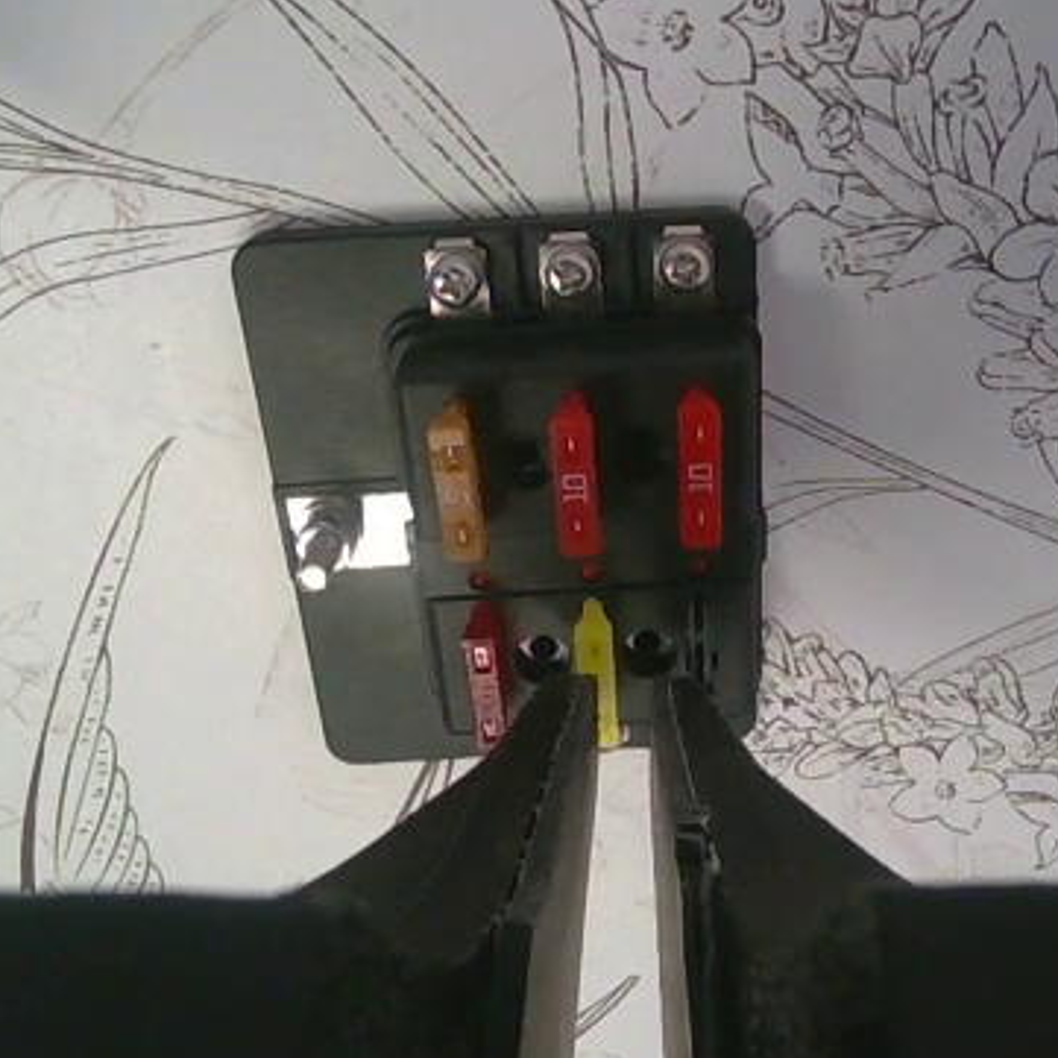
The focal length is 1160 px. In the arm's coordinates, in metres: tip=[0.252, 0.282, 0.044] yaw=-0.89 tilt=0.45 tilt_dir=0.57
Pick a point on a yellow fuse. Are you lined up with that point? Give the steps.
Yellow fuse: pixel (449, 435)
Where the gripper would land: (593, 639)
Offset right in the image ≈ -0.017 m
Offset up in the image ≈ 0.032 m
Image right, in the arm's axes = (cos(yaw), sin(yaw)) = (cos(-0.89), sin(-0.89)) = (0.629, -0.777)
Image up, in the arm's axes = (-sin(yaw), cos(yaw)) = (0.777, 0.629)
Move = offset right × image right + offset up × image up = -0.017 × (0.629, -0.777) + 0.032 × (0.777, 0.629) = (0.014, 0.033) m
New position = tip + move = (0.252, 0.282) + (0.014, 0.033) = (0.266, 0.315) m
Distance to move = √(0.014² + 0.033²) = 0.036 m
Lined up (within 0.02 m)? 0.036 ≥ 0.02, so no
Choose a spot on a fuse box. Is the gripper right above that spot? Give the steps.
Fuse box: pixel (508, 408)
Where the gripper would land: (593, 639)
Offset right in the image ≈ -0.011 m
Offset up in the image ≈ 0.033 m
Image right, in the arm's axes = (cos(yaw), sin(yaw)) = (cos(-0.89), sin(-0.89)) = (0.629, -0.777)
Image up, in the arm's axes = (-sin(yaw), cos(yaw)) = (0.777, 0.629)
Move = offset right × image right + offset up × image up = -0.011 × (0.629, -0.777) + 0.033 × (0.777, 0.629) = (0.019, 0.029) m
New position = tip + move = (0.252, 0.282) + (0.019, 0.029) = (0.271, 0.311) m
Distance to move = √(0.019² + 0.029²) = 0.035 m
Lined up (within 0.02 m)? 0.035 ≥ 0.02, so no
